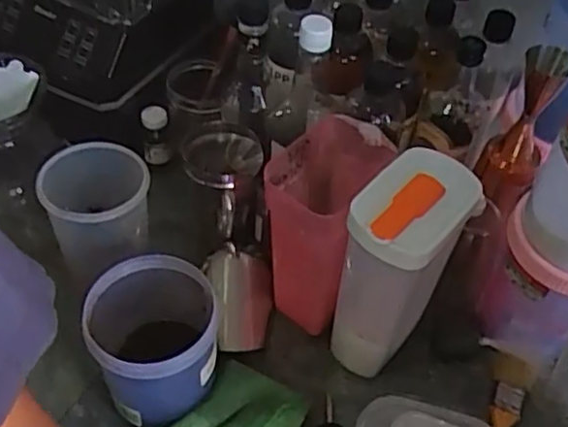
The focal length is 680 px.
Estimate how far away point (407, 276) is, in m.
0.631
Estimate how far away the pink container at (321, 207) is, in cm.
70.3
